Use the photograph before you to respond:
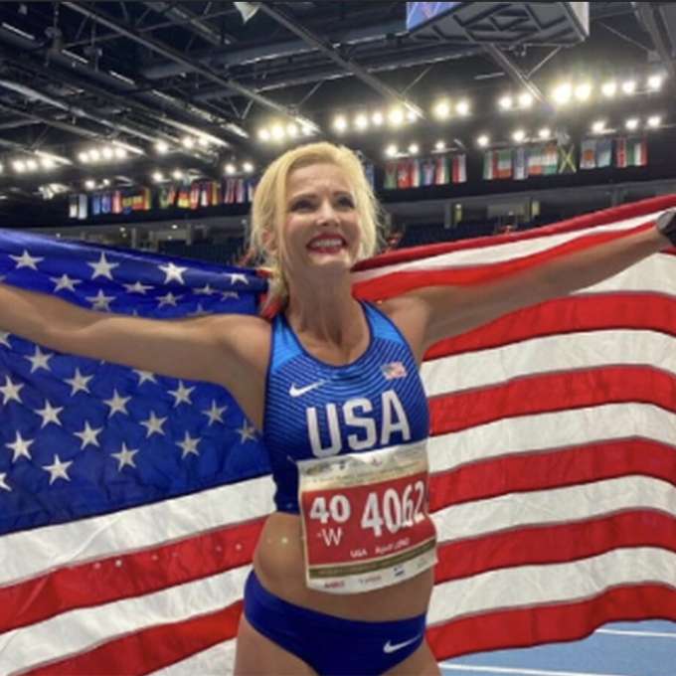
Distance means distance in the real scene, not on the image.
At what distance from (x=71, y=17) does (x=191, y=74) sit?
2.34 meters

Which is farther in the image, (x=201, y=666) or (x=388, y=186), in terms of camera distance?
(x=388, y=186)

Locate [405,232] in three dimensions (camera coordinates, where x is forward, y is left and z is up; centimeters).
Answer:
(2053, -170, 269)

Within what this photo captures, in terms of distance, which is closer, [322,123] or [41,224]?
[322,123]

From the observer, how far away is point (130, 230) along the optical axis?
24.2 m

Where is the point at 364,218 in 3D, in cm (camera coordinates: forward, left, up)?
(199, -6, 29)

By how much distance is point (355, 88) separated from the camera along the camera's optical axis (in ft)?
52.6

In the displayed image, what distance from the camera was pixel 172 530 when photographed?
7.87 feet

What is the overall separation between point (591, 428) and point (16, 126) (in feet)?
59.3

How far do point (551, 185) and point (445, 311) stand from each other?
17.1 metres

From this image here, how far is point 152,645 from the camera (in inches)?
93.1

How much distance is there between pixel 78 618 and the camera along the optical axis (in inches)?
89.6

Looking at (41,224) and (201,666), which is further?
(41,224)

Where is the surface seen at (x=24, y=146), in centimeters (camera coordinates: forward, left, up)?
(1777, 689, 420)

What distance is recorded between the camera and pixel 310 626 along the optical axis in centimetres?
177

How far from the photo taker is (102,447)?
2287 millimetres

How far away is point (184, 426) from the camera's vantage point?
7.79 feet

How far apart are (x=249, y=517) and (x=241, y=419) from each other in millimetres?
331

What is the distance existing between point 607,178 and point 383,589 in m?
17.7

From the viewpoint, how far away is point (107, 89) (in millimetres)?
13633

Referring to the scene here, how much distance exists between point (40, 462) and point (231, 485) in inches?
22.2

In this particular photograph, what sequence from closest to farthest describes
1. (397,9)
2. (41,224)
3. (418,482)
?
(418,482)
(397,9)
(41,224)

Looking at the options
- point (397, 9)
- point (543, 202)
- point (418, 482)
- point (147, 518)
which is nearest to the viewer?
point (418, 482)
